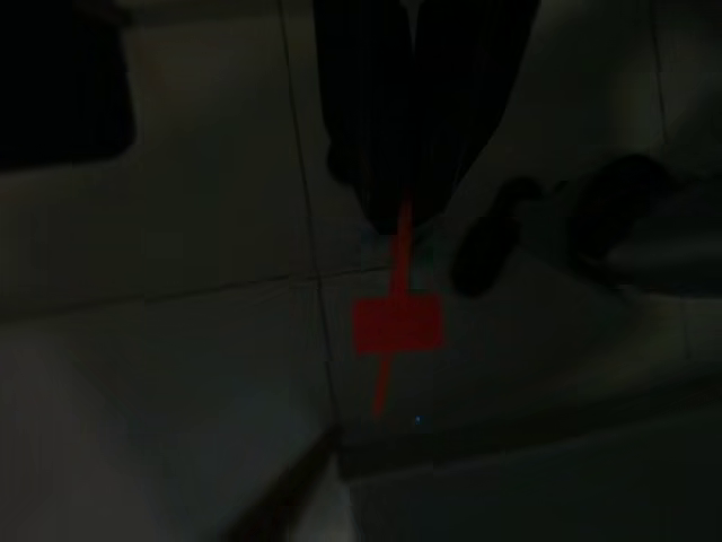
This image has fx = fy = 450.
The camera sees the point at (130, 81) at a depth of 0.61 m.
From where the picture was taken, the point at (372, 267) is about 0.66 m away.
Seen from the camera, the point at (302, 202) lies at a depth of 0.65 m.
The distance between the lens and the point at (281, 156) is 0.64 m.
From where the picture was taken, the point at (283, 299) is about 0.66 m away.
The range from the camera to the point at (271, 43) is 0.62 m.
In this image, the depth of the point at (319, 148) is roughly 0.64 m.
